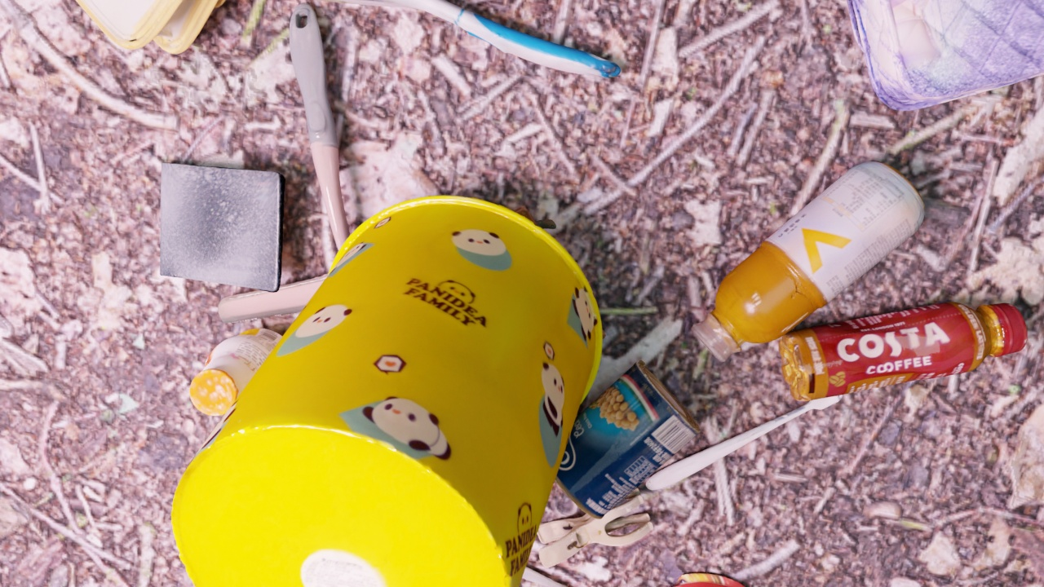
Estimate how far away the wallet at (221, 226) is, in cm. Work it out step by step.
Edges: (221, 167), (221, 284)
True size ~ 9.6 cm
Size in the image = 284 - 167 = 117 px
Focal length ~ 750 px
Distance = focal length * true size / size in the image = 750 * 9.6 / 117 = 61.5 cm
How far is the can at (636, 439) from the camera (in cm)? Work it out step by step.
Edges: (562, 489), (671, 394)
True size ~ 11.8 cm
Size in the image = sqrt((671 - 562)**2 + (489 - 394)**2) = 145 px
Distance = focal length * true size / size in the image = 750 * 11.8 / 145 = 61.0 cm
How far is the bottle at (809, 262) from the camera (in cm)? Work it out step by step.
Edges: (705, 347), (907, 180)
True size ~ 20.4 cm
Size in the image = sqrt((907 - 705)**2 + (347 - 180)**2) = 262 px
Distance = focal length * true size / size in the image = 750 * 20.4 / 262 = 58.4 cm
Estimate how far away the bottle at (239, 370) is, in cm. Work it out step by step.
Edges: (262, 328), (202, 412)
True size ~ 8.4 cm
Size in the image = sqrt((262 - 202)**2 + (412 - 328)**2) = 103 px
Distance = focal length * true size / size in the image = 750 * 8.4 / 103 = 61.2 cm
